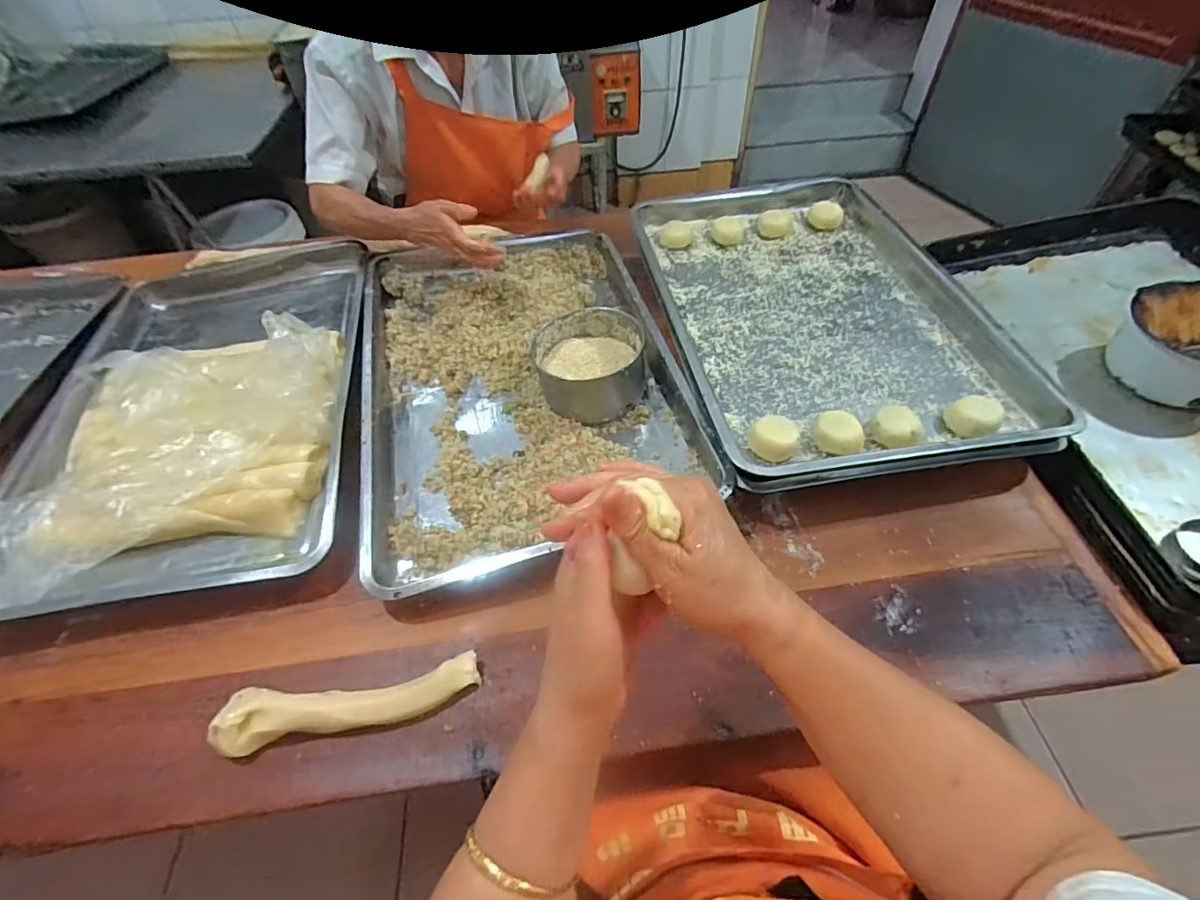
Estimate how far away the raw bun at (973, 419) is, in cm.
60.8
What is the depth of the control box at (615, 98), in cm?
162.3
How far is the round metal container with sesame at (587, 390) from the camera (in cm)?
69.3
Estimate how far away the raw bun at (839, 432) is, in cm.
59.9
